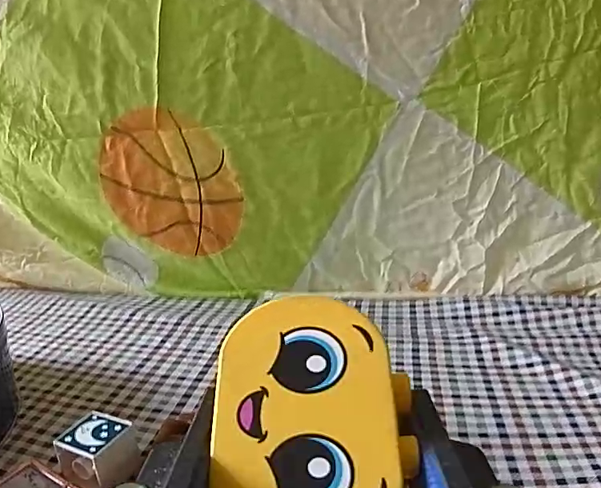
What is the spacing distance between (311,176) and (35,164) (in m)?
0.307

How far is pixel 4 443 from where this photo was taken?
263mm

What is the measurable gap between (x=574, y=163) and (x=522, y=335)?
7.55 inches

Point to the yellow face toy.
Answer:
[304, 444]

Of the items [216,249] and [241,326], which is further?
[216,249]

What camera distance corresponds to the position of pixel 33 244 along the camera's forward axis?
534mm

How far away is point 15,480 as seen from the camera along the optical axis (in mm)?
208

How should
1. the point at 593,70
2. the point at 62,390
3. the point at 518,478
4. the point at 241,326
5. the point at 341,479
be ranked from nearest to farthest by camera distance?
the point at 341,479 → the point at 241,326 → the point at 518,478 → the point at 62,390 → the point at 593,70

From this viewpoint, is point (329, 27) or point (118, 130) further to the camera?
point (118, 130)

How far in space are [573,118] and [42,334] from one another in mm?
581

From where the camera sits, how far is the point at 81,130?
18.62 inches

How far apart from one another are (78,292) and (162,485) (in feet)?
1.719

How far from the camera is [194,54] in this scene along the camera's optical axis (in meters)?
0.450

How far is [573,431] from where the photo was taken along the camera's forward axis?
0.273 m

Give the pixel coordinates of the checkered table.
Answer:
(590, 406)

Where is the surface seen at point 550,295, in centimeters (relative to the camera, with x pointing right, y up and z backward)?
(26.7, -5.2, -47.4)

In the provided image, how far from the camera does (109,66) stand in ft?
1.487

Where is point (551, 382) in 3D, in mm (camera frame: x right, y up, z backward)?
(196, -106, -336)

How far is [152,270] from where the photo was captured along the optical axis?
0.531 meters
